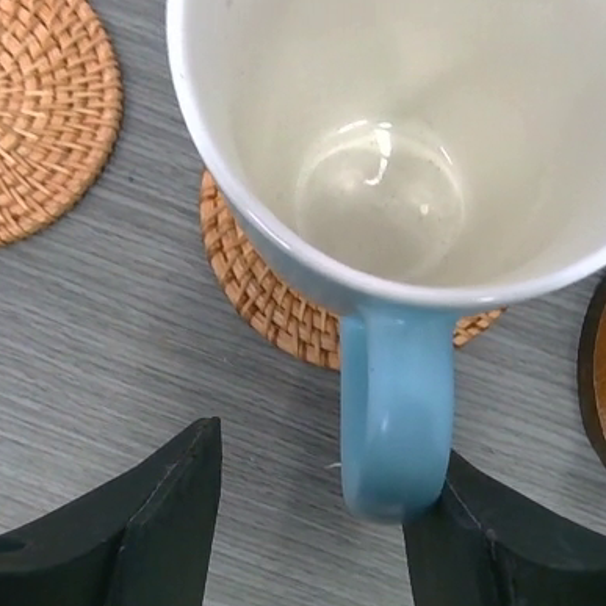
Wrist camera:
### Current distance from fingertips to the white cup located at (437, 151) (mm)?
About 90 mm from the white cup located at (437, 151).

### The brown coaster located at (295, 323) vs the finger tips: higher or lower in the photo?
The brown coaster located at (295, 323) is higher in the photo.

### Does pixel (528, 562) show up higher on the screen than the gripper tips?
No.

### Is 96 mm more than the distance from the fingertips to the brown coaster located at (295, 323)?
Yes.

